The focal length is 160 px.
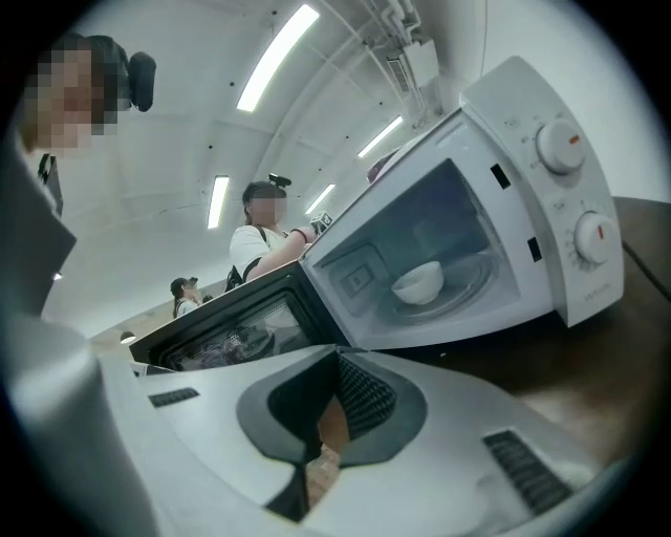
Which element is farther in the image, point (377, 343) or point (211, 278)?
point (211, 278)

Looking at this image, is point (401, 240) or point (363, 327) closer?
point (363, 327)

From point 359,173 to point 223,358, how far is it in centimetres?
483.6

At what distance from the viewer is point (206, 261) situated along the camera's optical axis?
3309 millimetres

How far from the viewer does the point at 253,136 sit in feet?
6.763

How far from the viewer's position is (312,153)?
3.039 m

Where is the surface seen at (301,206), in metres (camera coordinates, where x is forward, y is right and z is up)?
(4.464, -1.070, 1.795)

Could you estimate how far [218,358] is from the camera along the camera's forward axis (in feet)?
0.639

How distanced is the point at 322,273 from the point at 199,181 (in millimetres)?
3392

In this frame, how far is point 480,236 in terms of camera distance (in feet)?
1.004

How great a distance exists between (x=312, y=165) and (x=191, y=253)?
3.566 metres

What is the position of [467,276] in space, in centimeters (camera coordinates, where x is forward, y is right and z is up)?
(23.8, 23.2, -1.8)

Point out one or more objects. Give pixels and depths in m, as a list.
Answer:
- turntable [477,282]: 0.200 m

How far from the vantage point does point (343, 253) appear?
1.264ft

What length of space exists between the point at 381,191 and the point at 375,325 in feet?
0.815

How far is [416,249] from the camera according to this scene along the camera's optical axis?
43.5cm

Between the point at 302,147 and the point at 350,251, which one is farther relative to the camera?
the point at 302,147

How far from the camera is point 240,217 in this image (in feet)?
11.123
